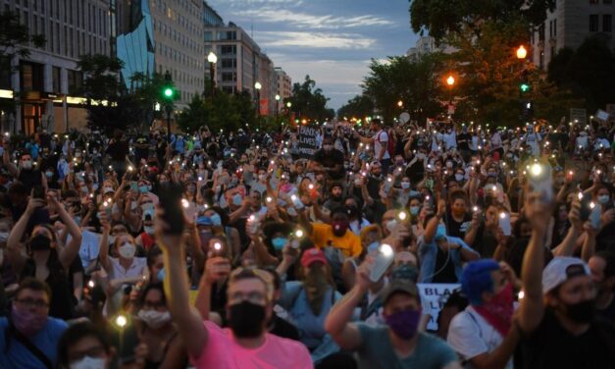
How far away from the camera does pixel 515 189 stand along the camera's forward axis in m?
13.5

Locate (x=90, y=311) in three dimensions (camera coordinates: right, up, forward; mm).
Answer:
(-1703, -998, 6125)

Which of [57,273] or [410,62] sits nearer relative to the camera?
[57,273]

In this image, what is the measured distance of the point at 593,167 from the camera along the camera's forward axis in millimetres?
14625

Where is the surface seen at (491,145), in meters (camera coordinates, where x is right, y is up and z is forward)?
(5.55, 1.17, 23.45)

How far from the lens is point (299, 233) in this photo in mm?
7535

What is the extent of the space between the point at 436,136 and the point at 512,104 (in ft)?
45.8

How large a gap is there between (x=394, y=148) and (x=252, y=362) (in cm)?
1577

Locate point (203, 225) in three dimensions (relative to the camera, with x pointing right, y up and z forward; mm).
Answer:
(-1136, -445, 8516)

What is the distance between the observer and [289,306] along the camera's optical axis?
612 cm

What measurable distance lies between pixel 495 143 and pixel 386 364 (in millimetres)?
20246

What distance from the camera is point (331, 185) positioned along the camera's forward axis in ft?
42.0

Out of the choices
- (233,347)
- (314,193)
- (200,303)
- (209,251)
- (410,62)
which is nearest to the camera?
(233,347)

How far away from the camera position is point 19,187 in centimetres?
1082

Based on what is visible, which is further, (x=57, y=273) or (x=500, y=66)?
(x=500, y=66)

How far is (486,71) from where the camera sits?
37.8 meters

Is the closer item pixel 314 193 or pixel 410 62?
pixel 314 193

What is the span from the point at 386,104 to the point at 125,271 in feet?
213

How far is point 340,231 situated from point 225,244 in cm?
192

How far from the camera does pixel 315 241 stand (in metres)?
8.77

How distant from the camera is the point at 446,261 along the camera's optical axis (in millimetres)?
7586

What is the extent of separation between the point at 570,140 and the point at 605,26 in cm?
4886

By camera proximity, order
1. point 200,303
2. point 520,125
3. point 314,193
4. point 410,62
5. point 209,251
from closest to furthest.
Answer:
1. point 200,303
2. point 209,251
3. point 314,193
4. point 520,125
5. point 410,62
